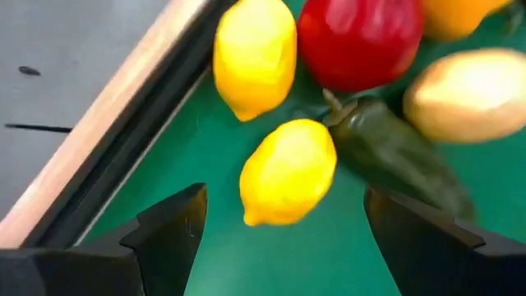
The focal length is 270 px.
[request] Compute the offset of the red apple from the fingertips (where they meet when closed) in the camera frame, x right, y down, z forward, in metres.
[reply] [0.038, -0.075, 0.021]
[request] Give the vector from the gripper fingertips to the lemon in metres, in the camera frame with x right, y down, z forward.
[reply] [0.002, -0.008, 0.029]
[request] Assuming camera axes x right, y down, z forward, what's the position vector of the dark green cucumber with respect to the gripper fingertips, in metres?
[reply] [0.066, -0.018, 0.046]
